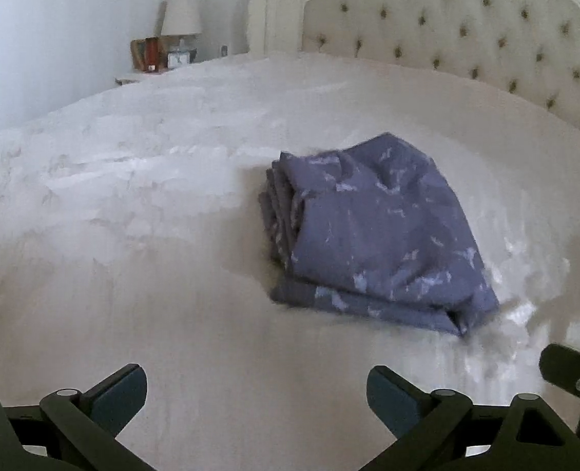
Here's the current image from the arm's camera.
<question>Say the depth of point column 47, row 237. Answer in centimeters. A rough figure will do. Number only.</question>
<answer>37</answer>
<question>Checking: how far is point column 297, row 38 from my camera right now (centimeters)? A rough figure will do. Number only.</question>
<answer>145</answer>
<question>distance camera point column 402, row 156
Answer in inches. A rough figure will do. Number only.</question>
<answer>18</answer>
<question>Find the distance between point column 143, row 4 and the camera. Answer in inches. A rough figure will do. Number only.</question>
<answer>58</answer>
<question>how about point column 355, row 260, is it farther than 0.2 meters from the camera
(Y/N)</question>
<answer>Y.</answer>
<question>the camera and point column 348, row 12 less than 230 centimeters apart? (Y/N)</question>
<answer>Y.</answer>
